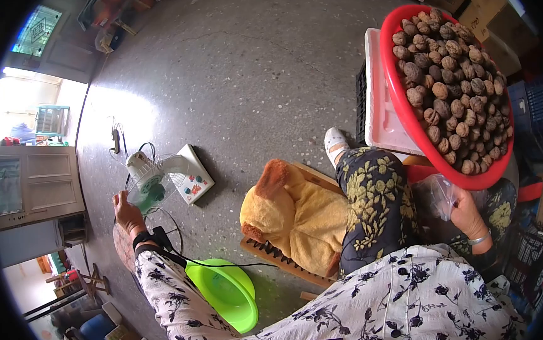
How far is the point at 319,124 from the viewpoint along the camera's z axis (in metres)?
0.776

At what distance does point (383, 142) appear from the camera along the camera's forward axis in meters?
0.423

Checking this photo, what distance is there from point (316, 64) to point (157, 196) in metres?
0.857

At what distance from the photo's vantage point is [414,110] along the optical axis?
0.279m

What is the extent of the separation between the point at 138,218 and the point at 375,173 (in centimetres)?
56.2

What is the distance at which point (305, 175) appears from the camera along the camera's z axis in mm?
480

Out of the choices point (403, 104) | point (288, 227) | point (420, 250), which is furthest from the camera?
point (288, 227)

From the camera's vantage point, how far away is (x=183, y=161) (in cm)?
89.1

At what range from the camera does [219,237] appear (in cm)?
91.5

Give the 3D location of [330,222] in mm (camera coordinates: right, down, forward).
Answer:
(135, 121, 416)

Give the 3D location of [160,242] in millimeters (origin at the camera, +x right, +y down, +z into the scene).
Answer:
(-283, 180, 408)

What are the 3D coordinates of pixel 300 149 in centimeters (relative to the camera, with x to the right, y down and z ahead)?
(11.8, -8.6, 79.4)

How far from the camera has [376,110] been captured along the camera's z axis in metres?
0.423

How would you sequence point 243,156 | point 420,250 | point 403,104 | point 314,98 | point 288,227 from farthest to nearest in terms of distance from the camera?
point 243,156
point 314,98
point 288,227
point 403,104
point 420,250

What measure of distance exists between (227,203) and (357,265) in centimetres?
68.1

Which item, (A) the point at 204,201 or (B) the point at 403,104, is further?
(A) the point at 204,201

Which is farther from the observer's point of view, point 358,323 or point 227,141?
point 227,141

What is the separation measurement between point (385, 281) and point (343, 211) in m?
0.238

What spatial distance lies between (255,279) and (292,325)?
31.83 inches

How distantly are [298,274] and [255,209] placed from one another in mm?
247

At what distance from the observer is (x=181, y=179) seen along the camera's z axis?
775 millimetres

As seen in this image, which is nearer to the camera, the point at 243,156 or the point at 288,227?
the point at 288,227

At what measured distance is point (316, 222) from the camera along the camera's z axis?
42.5 cm
